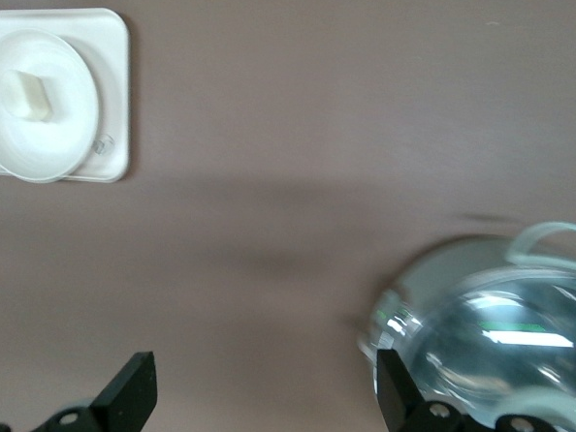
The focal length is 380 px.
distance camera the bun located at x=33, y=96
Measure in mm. 492
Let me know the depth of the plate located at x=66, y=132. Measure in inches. 20.6
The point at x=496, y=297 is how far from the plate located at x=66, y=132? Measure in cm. 58.2
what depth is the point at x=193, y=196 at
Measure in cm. 49.6
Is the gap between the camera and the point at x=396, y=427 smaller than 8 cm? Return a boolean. False
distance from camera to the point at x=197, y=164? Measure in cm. 48.9
